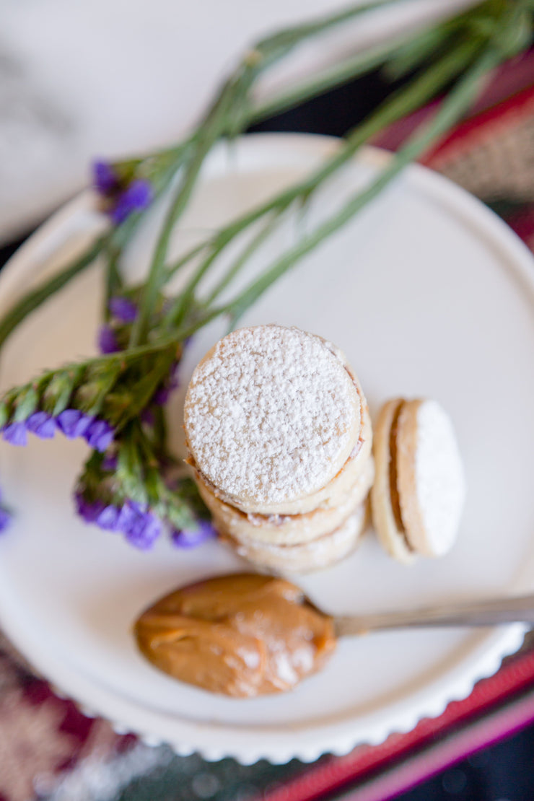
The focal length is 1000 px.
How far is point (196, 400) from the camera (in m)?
0.240
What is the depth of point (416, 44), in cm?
34.9
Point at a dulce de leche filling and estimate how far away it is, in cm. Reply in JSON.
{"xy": [236, 634], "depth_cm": 28.7}
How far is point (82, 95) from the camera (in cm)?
41.1
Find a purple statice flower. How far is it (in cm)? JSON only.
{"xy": [120, 191], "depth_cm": 32.9}
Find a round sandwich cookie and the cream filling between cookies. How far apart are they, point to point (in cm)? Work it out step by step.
Round sandwich cookie: pixel (272, 419), depth ≈ 23.8 cm
Cream filling between cookies: pixel (395, 480), depth ≈ 28.3 cm
Gap in the image plane ≈ 4.0 cm
Depth gap = 28.3 - 23.8 = 4.5 cm
Distance = sqrt(gap in the image plane^2 + depth gap^2) = sqrt(4.0^2 + 4.5^2) = 6.0 cm
